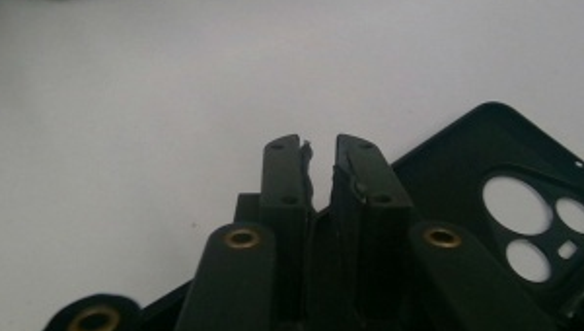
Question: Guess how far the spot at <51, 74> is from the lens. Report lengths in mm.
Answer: Close to 195 millimetres.

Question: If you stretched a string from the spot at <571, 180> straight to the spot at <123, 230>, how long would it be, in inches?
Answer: Just about 7.5 inches.

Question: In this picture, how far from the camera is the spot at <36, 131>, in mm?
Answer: 177 millimetres.

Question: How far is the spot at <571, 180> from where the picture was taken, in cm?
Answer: Close to 19.1 centimetres.

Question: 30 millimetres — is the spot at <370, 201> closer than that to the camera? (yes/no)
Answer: no

